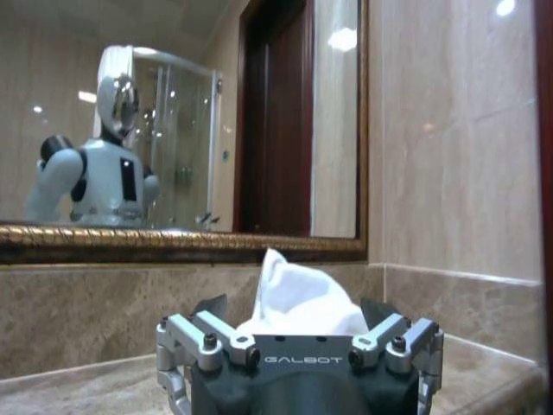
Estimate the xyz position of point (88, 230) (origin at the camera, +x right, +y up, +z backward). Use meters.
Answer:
(-0.314, -0.024, -0.453)

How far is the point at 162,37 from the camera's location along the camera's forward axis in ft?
7.618

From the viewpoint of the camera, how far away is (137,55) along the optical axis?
202.6cm

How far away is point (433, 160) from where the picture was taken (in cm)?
75.7

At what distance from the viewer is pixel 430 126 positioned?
30.34 inches

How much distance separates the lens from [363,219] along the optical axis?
0.796 metres

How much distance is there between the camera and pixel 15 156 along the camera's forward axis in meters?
1.966

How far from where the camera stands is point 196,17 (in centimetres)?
227.5

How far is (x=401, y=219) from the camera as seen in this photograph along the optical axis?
82.6 cm

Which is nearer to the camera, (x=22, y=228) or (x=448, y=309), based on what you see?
(x=22, y=228)

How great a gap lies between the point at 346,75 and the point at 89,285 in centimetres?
90.6

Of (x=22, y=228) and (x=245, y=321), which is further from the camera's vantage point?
(x=245, y=321)

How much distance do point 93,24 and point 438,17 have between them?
251.8cm

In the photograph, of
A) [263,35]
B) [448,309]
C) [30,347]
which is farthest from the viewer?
[263,35]

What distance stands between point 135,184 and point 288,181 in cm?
71.4

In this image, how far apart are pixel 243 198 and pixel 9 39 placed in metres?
1.795

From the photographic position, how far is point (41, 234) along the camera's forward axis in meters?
0.419

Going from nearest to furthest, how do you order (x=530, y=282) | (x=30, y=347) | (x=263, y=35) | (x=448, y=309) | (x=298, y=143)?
(x=30, y=347) < (x=530, y=282) < (x=448, y=309) < (x=298, y=143) < (x=263, y=35)

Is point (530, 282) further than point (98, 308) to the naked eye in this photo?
Yes

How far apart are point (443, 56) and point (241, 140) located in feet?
4.073

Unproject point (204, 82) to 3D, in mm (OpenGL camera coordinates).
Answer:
(-627, 781, -2269)

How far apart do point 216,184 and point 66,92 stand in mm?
1259

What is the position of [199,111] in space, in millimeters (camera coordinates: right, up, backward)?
(-694, 630, -2354)
